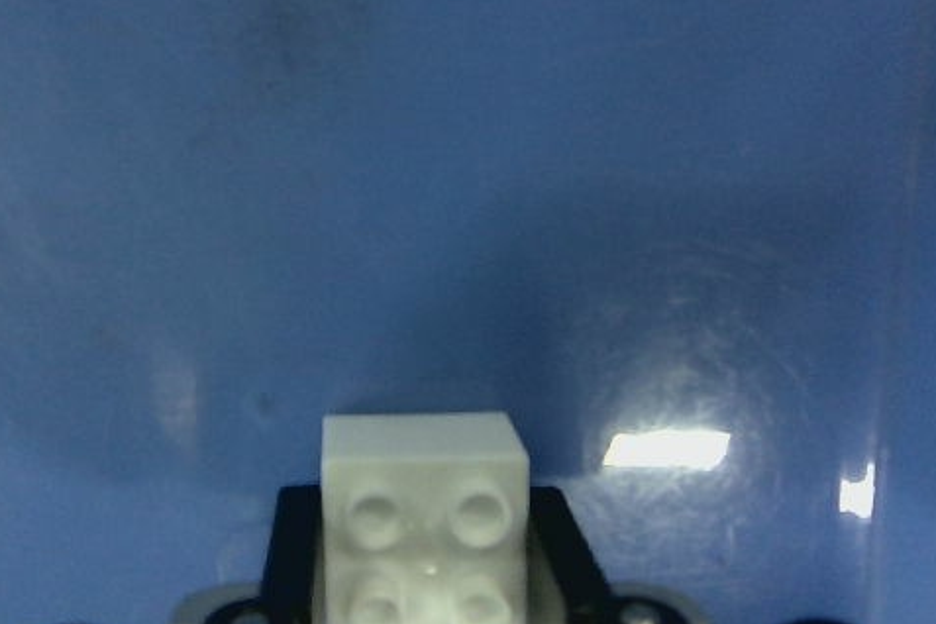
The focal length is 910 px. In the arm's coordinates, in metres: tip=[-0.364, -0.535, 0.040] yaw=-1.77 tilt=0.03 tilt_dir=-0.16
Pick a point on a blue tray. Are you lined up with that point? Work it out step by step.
Blue tray: pixel (316, 28)
Going straight down, the gripper lands at: (428, 534)
Error right in the picture: about -0.018 m
Error up in the picture: about 0.089 m
Picture right, in the arm's axes = (cos(yaw), sin(yaw)) = (cos(-1.77), sin(-1.77)) = (-0.198, -0.980)
Picture up, in the arm's axes = (-sin(yaw), cos(yaw)) = (0.980, -0.198)
Move = error right * picture right + error up * picture up = -0.018 * (-0.198, -0.980) + 0.089 * (0.980, -0.198) = (0.091, 0.000) m
New position = tip + move = (-0.364, -0.535) + (0.091, 0.000) = (-0.273, -0.535) m
Distance to move = sqrt(0.091^2 + 0.000^2) = 0.091 m
Lined up (within 0.02 m)? 0.091 >= 0.02, so no
